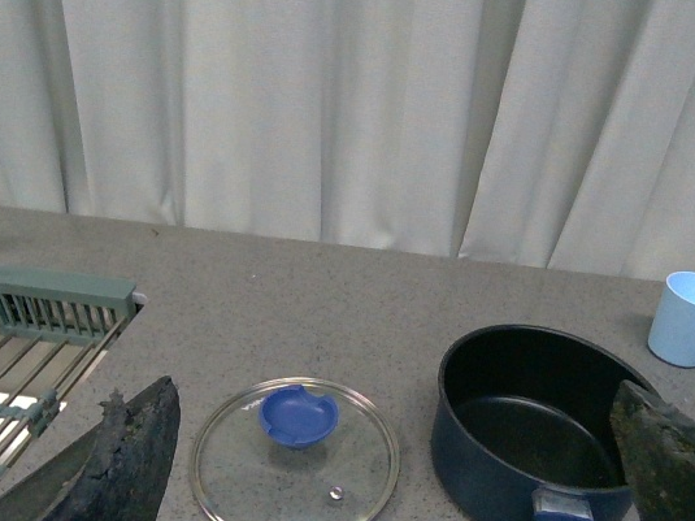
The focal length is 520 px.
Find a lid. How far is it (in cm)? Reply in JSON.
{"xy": [282, 498], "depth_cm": 38.9}
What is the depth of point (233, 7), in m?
0.59
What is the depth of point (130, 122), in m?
0.68
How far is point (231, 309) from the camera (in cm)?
59.3
